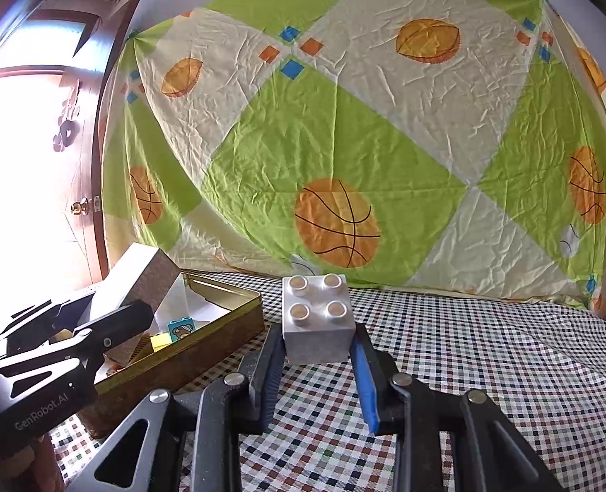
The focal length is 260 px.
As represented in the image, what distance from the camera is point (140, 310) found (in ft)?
0.402

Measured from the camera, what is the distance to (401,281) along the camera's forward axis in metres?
0.431

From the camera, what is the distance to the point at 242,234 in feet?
1.747

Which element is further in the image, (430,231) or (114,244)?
(114,244)

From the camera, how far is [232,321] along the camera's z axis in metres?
0.283

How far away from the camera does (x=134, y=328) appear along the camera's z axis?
11.5cm

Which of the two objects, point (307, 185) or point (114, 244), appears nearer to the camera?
point (307, 185)

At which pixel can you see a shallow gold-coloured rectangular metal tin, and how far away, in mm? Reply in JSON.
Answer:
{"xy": [213, 335], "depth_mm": 256}

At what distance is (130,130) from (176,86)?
0.670 feet

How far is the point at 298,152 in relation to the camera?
17.19 inches

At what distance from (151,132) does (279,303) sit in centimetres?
56.9

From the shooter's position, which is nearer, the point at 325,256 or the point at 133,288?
the point at 133,288

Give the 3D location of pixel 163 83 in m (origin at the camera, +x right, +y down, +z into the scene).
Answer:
(-0.372, -0.437, 0.497)

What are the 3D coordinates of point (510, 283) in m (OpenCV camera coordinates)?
(0.381, 0.061, 0.350)

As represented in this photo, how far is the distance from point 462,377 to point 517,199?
12.82 inches

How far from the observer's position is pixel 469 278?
383mm

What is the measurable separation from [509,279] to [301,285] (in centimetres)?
44.5

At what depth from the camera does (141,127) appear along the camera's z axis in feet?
1.808
